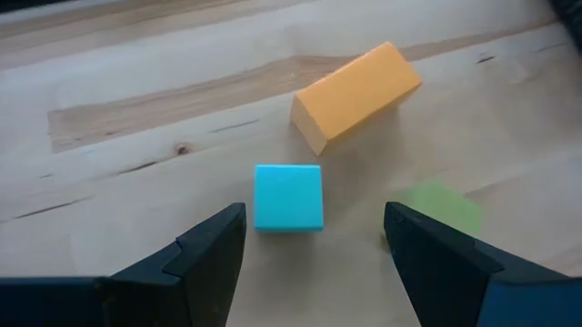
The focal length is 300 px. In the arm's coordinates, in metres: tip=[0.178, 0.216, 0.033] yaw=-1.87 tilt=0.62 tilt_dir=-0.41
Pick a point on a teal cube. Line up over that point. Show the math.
Teal cube: at (288, 196)
Where the gripper would land: (313, 222)
Gap right in the image ≈ -0.011 m
Gap up in the image ≈ 0.011 m
Image right, in the arm's axes = (cos(yaw), sin(yaw)) = (cos(-1.87), sin(-1.87)) = (-0.295, -0.956)
Image up, in the arm's axes = (-sin(yaw), cos(yaw)) = (0.956, -0.295)
Move = gap right * image right + gap up * image up = -0.011 * (-0.295, -0.956) + 0.011 * (0.956, -0.295) = (0.014, 0.007) m
Goal = tip + move = (0.178, 0.216) + (0.014, 0.007) = (0.192, 0.223) m
Length of the move = sqrt(0.014^2 + 0.007^2) = 0.016 m
Lined up already (within 0.02 m)? 0.016 < 0.02, so yes
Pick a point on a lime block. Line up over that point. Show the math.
Lime block: at (444, 208)
Where the gripper would land: (313, 222)
Gap right in the image ≈ 0.062 m
Gap up in the image ≈ 0.007 m
Image right, in the arm's axes = (cos(yaw), sin(yaw)) = (cos(-1.87), sin(-1.87)) = (-0.295, -0.956)
Image up, in the arm's axes = (-sin(yaw), cos(yaw)) = (0.956, -0.295)
Move = gap right * image right + gap up * image up = 0.062 * (-0.295, -0.956) + 0.007 * (0.956, -0.295) = (-0.012, -0.061) m
Goal = tip + move = (0.178, 0.216) + (-0.012, -0.061) = (0.166, 0.155) m
Length of the move = sqrt((-0.012)^2 + (-0.061)^2) = 0.062 m
Lined up already (within 0.02 m)? 0.062 >= 0.02, so no
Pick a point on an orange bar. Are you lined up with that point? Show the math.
Orange bar: at (357, 94)
Where the gripper would land: (313, 222)
Gap right in the image ≈ 0.024 m
Gap up in the image ≈ 0.063 m
Image right, in the arm's axes = (cos(yaw), sin(yaw)) = (cos(-1.87), sin(-1.87)) = (-0.295, -0.956)
Image up, in the arm's axes = (-sin(yaw), cos(yaw)) = (0.956, -0.295)
Move = gap right * image right + gap up * image up = 0.024 * (-0.295, -0.956) + 0.063 * (0.956, -0.295) = (0.053, -0.042) m
Goal = tip + move = (0.178, 0.216) + (0.053, -0.042) = (0.231, 0.174) m
Length of the move = sqrt(0.053^2 + (-0.042)^2) = 0.068 m
Lined up (within 0.02 m)? 0.068 >= 0.02, so no
